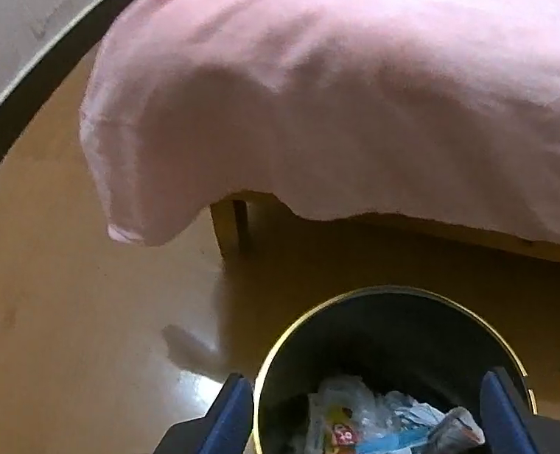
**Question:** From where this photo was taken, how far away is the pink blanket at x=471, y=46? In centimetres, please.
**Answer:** 29.3 cm from the camera.

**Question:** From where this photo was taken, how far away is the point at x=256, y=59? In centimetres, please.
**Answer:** 30.3 cm from the camera.

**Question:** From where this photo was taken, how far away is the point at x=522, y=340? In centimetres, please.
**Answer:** 60.3 cm from the camera.

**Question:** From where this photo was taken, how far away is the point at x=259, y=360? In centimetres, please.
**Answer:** 59.8 cm from the camera.

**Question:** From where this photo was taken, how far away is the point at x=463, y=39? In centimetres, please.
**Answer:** 29.4 cm from the camera.

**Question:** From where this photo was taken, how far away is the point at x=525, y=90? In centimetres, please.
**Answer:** 29.4 cm from the camera.

